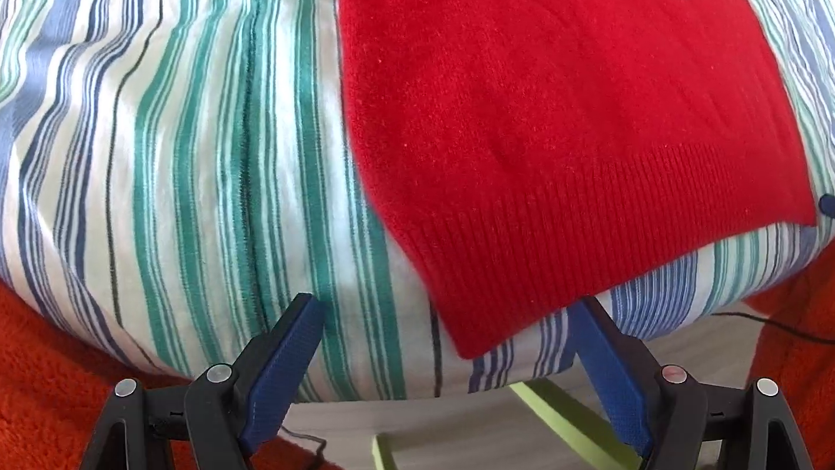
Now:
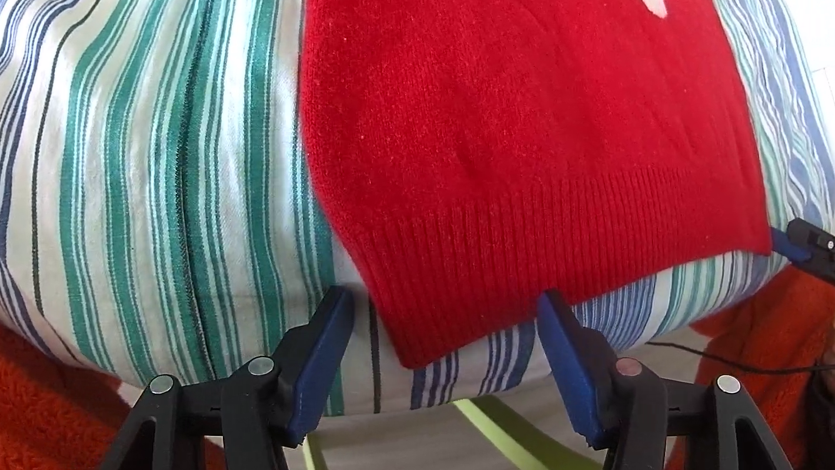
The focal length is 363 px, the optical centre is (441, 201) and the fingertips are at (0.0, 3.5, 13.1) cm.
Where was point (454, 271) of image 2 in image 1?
[501, 260]
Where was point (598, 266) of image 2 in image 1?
[637, 246]
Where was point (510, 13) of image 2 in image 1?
[530, 15]
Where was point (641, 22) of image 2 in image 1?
[660, 4]
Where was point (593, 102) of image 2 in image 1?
[619, 89]
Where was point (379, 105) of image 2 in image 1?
[417, 116]
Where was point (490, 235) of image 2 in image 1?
[530, 223]
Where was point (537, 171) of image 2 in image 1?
[569, 160]
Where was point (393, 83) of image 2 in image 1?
[428, 95]
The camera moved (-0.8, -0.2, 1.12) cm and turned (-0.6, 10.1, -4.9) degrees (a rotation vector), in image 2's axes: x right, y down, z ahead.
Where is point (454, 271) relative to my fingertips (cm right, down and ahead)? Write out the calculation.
Match in image 1: (501, 260)
Lens distortion: small
Corrected for the turn = (501, 260) rotated by (0.6, -10.1, 4.9) degrees = (431, 258)
Shift in x = 431 - 454 = -23 px
Pixels from centre = 431 - 441 = -10 px
Depth = (focal length * move right - pixels from centre * move ahead) / shift = (363 * (-0.8) - (-10) * 1.12) / (-23) = (-290.4 - (-11.2)) / (-23) = -279.2 / (-23) = 12.1 cm
Right of the camera = (x - centre x) * depth / focal length = (454 - 441) * 12.1 / 363 = 0.4 cm
Down from the camera = (y - centre y) * depth / focal length = (271 - 201) * 12.1 / 363 = 2.3 cm
From the fingertips = (right, down, depth) - fingertips = (0.4, 2.3, 12.1) - (0.0, 3.5, 13.1) = (0.4, -1.2, -1.0) cm
Between the fingers? maybe
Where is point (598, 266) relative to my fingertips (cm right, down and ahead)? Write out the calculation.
Match in image 1: (637, 246)
Lens distortion: too large to triangulate
Depth by eye ~ 14.5 cm
Right of the camera ~ 6.8 cm
Down from the camera ~ 2.8 cm
From the fingertips = (right, down, depth) - fingertips = (6.8, 2.8, 14.5) - (0.0, 3.5, 13.1) = (6.8, -0.7, 1.4) cm
Between the fingers? no
